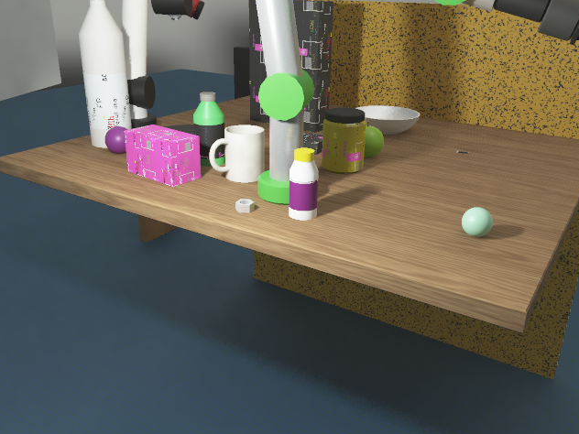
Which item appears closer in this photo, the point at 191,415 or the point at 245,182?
the point at 245,182

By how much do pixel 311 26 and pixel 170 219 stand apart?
2.060 ft

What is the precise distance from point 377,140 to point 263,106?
34.9cm

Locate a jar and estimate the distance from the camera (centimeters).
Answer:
(344, 140), 103.5 centimeters

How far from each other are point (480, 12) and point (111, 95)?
903 millimetres

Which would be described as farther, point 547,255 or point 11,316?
point 11,316

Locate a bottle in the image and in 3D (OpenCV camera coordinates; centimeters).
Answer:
(209, 128), at (-15.3, -16.9, 106.9)

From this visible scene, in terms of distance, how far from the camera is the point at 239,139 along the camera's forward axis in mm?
984

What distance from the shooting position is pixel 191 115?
4.957ft

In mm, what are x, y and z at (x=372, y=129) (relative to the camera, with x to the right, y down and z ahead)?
(169, -179, 1140)

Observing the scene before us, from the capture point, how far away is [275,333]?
1.761 metres

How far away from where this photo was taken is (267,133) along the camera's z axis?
1349 millimetres

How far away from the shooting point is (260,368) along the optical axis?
1.601 meters

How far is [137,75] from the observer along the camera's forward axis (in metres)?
1.288

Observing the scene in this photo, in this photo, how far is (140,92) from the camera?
1.275 meters

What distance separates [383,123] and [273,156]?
47.8 centimetres

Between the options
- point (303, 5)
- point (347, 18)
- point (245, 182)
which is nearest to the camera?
point (245, 182)

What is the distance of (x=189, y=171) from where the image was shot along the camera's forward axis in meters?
1.006

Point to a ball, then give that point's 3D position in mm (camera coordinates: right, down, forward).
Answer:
(476,222), at (263, 7, 785)

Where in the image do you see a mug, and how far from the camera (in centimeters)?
(241, 153), 99.3 centimeters

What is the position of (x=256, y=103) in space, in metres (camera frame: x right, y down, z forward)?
(-0.084, -0.292, 1.444)
